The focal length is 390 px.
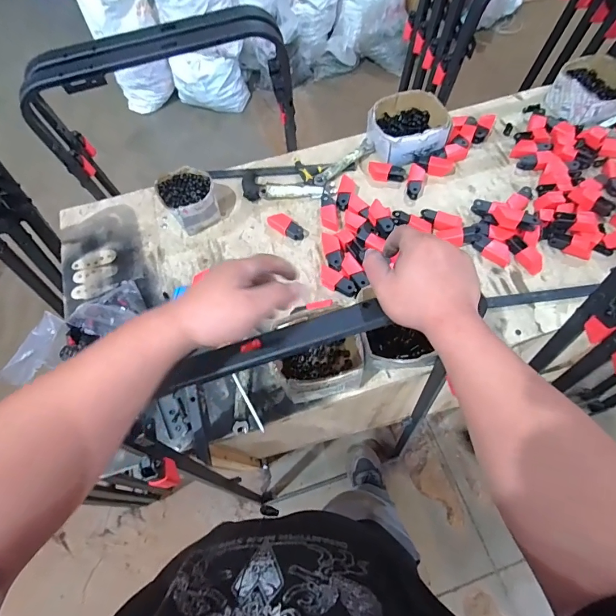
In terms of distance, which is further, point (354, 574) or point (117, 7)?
point (117, 7)

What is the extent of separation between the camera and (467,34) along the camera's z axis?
0.88 m

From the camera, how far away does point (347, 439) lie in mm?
1413

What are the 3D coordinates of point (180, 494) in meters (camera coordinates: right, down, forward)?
(-0.451, 0.659, 1.385)

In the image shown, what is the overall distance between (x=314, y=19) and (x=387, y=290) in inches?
104.83

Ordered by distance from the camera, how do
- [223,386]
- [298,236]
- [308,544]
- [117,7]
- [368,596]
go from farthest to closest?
[117,7] > [298,236] > [223,386] > [308,544] > [368,596]

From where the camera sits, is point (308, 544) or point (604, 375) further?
point (604, 375)

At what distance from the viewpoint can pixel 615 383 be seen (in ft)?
4.78

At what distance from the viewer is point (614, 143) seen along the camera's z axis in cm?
99.9

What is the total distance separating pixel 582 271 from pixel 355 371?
0.56m

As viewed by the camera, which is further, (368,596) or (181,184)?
(181,184)

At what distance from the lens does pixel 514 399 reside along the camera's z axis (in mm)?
313

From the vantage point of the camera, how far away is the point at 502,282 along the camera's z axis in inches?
32.37

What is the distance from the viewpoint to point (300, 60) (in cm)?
248.2

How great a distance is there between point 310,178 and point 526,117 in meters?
0.63

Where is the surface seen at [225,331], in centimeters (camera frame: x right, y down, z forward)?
(-7.4, 2.1, 35.1)

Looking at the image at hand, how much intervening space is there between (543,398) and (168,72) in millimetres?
2617

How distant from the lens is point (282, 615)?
272mm

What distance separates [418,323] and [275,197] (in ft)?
2.06

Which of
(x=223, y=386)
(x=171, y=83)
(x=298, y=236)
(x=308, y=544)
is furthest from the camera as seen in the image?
(x=171, y=83)

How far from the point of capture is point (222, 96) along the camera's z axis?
7.509ft

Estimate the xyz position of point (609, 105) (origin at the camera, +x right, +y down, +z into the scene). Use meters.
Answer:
(0.757, -0.508, 0.986)

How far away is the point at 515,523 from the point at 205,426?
531mm
